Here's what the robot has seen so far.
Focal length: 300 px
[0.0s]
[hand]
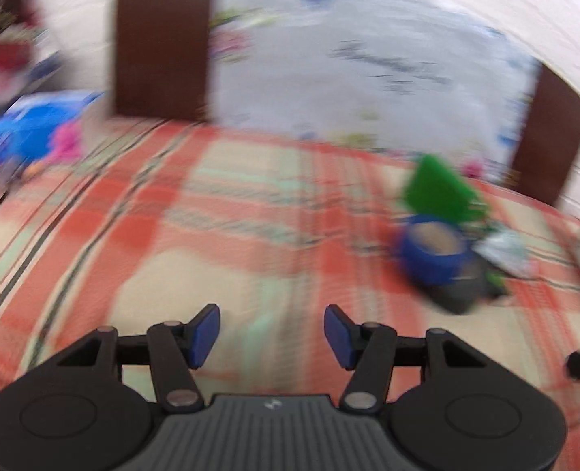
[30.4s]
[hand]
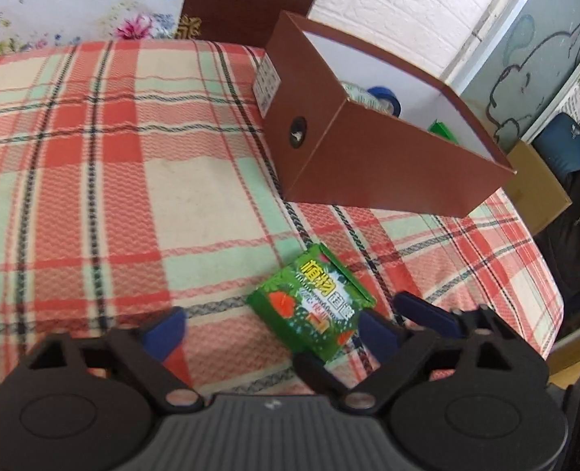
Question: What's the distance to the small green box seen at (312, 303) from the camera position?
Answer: 17.4 cm.

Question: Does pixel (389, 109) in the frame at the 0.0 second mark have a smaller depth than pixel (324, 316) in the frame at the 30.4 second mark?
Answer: No.

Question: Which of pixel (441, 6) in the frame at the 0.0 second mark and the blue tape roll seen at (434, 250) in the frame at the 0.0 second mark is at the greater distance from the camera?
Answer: Pixel (441, 6) in the frame at the 0.0 second mark.

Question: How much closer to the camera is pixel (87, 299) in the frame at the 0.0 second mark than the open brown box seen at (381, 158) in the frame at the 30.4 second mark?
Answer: 7.6 cm.

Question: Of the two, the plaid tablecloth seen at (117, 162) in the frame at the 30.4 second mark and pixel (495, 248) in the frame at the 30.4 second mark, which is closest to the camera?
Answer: The plaid tablecloth seen at (117, 162) in the frame at the 30.4 second mark.

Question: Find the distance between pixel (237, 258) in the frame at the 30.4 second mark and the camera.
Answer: 19.4 cm.

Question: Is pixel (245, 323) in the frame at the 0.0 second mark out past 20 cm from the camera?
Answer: No.

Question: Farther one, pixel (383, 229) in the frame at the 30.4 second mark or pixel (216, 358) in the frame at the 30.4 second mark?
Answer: Pixel (383, 229) in the frame at the 30.4 second mark.

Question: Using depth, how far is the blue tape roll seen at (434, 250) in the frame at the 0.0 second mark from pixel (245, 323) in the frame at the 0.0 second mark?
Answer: 13.2 cm.

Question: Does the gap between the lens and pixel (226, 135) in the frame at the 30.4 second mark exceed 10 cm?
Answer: Yes.

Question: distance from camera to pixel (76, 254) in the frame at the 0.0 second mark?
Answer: 16.8 cm.

